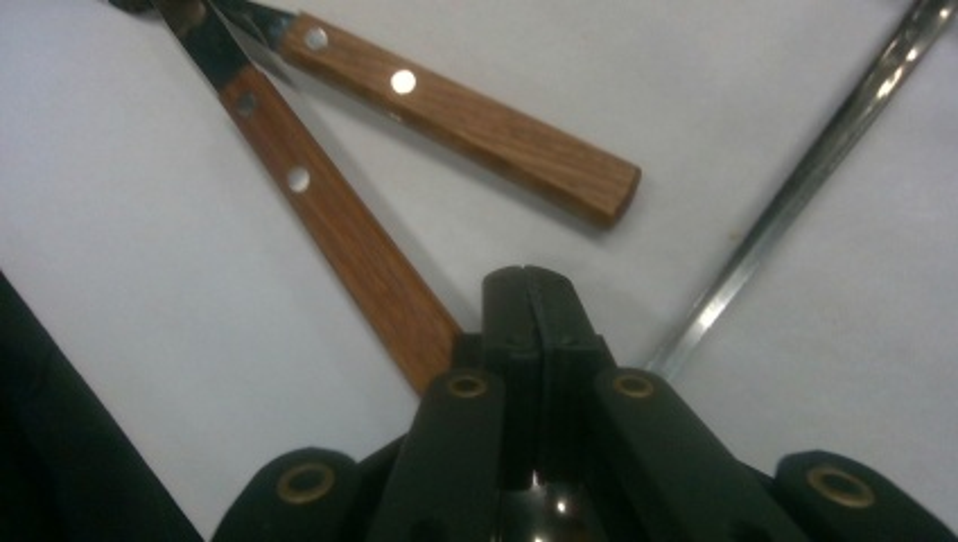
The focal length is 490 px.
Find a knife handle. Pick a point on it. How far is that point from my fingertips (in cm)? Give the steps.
Where the fingertips would meet: at (517, 299), depth ≈ 11.2 cm
Knife handle: at (568, 170), depth ≈ 11.3 cm
Forward = object depth - fingertip depth = 11.3 - 11.2 = 0.1 cm
Right of the fingertips ≈ 1.2 cm
Down from the fingertips ≈ -3.0 cm
Distance = √(forward² + right² + down²) = √(0.1² + 1.2² + (-3.0)²) = 3.2 cm
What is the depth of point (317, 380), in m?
0.117
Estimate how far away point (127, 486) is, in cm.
11.5
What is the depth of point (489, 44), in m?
0.136
